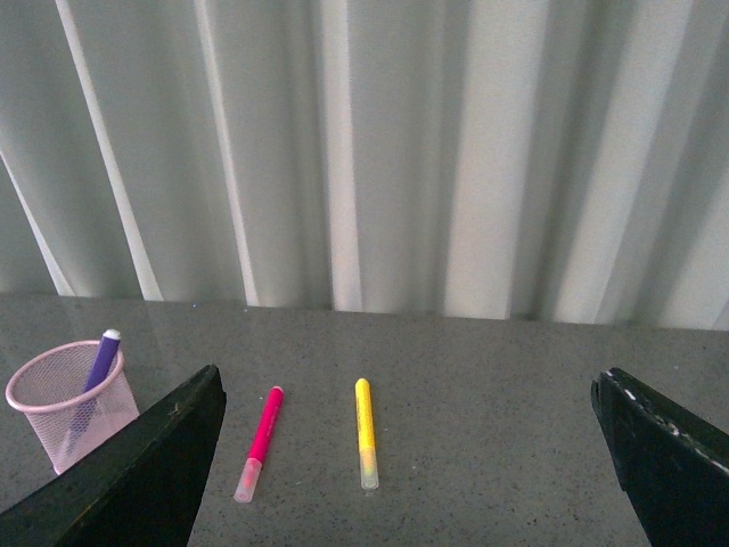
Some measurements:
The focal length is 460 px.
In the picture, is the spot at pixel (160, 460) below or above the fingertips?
Below.
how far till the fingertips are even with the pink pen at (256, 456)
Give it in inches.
Around 8.1 inches.
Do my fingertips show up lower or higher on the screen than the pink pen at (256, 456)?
Higher.
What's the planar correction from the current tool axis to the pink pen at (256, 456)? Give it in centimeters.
Left by 11.0 centimeters; down by 28.5 centimeters.
